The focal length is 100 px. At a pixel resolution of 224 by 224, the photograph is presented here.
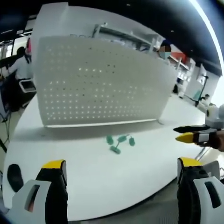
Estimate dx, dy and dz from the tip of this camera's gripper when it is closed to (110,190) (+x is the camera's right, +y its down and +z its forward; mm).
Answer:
(-19, 179, 104)

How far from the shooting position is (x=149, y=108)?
0.565 m

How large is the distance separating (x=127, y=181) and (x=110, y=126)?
28.1cm

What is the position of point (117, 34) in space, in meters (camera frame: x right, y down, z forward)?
(0.097, -2.010, 1.991)

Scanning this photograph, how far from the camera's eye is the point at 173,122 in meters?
0.681

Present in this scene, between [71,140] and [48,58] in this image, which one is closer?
[48,58]

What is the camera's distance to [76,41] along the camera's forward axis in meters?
0.253

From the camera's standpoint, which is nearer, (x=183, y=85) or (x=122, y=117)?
(x=122, y=117)

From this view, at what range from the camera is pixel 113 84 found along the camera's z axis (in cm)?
39.4

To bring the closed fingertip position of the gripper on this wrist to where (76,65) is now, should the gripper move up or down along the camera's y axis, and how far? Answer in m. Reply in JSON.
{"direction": "up", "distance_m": 0.213}

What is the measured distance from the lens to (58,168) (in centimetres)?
7.5

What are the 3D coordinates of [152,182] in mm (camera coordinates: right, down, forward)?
(136, 245, 260)

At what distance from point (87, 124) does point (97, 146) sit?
0.434 feet

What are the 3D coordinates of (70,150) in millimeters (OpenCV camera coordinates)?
(-157, 140, 325)

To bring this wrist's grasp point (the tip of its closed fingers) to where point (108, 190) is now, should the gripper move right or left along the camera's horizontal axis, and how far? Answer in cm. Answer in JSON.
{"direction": "left", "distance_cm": 2.3}

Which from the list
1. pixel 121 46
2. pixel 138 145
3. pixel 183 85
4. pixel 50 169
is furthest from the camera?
pixel 183 85

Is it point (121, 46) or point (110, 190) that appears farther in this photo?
point (121, 46)

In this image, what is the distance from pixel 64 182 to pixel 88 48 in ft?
1.162

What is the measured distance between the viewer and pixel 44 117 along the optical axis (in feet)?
1.172

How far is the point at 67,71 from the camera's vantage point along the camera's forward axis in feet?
0.992

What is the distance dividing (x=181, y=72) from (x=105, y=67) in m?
4.498

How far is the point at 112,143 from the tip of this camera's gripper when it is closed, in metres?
0.288

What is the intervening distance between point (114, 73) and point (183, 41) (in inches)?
152.32

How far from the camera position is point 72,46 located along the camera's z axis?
257mm

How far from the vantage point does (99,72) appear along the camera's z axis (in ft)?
1.144

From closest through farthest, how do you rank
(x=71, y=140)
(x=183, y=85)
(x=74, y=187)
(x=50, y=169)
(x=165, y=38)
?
(x=50, y=169) < (x=74, y=187) < (x=71, y=140) < (x=165, y=38) < (x=183, y=85)

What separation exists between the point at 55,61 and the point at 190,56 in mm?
5261
